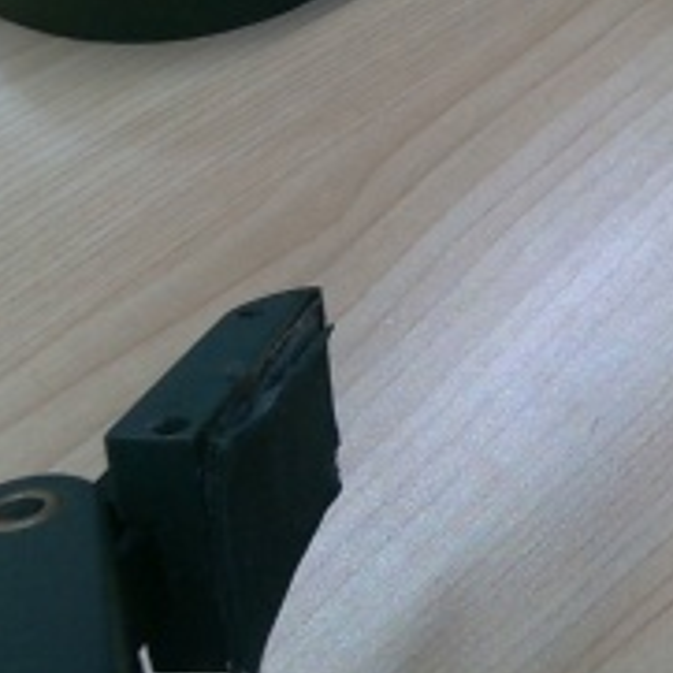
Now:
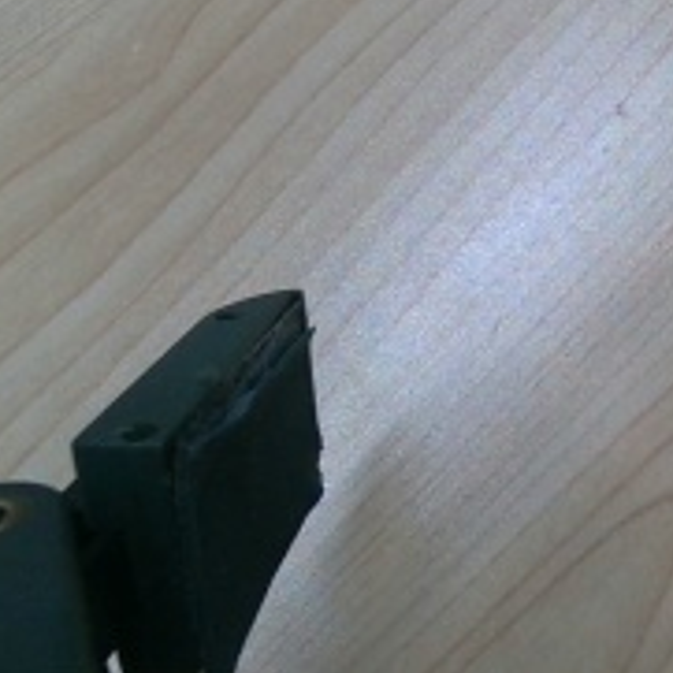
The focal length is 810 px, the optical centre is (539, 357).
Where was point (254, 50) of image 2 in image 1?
[415, 201]
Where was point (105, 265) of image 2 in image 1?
hidden
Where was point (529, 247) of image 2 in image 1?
[623, 363]
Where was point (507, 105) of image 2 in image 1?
[608, 253]
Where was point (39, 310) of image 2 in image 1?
hidden
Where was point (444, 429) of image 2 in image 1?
[552, 502]
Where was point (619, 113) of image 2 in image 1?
out of view
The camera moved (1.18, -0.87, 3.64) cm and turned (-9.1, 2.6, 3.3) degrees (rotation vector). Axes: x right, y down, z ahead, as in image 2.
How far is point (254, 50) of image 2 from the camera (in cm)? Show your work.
Same point in image 1: (415, 201)
Lens distortion: small
Corrected for the turn = (415, 201) rotated by (9.1, -2.6, -3.3) degrees = (358, 69)
Disparity in x = 358 - 254 = 104 px
Pixels from centre = 358 - 539 = -181 px
Depth = (focal length * move right - pixels from centre * move ahead) / disparity = (810 * 1.18 - (-181) * 3.64) / 104 = (955.8 - (-658.84)) / 104 = 1614.64 / 104 = 15.5 cm
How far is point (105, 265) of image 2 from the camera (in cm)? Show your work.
Same point in image 1: hidden, so can't triangulate
Depth by eye ~ 13.8 cm
